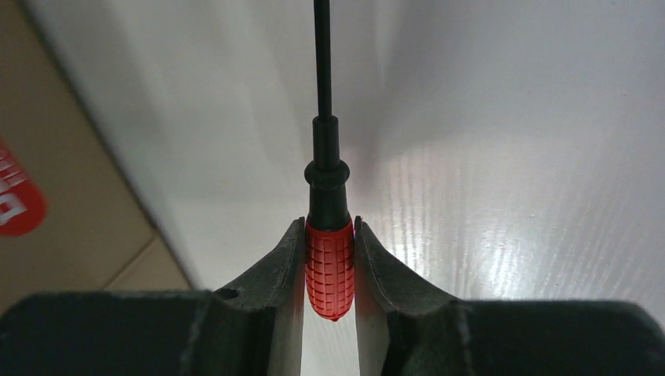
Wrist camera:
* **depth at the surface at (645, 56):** 11.0 centimeters
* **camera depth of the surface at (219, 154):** 19.0 centimeters
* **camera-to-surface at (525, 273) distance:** 17.6 centimeters
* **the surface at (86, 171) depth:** 19.2 centimeters
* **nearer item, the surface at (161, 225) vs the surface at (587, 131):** the surface at (587, 131)
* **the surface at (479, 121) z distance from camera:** 13.7 centimeters
